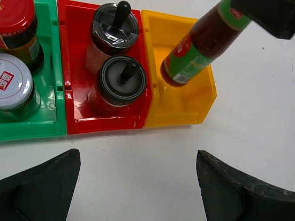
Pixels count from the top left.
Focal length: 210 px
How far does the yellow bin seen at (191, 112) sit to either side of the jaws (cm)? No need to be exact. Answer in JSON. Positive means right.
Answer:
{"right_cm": 9}
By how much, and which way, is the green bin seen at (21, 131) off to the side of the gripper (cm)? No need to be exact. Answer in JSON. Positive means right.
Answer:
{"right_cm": -16}
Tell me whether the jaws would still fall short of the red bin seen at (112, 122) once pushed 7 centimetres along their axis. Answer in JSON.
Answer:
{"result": true}
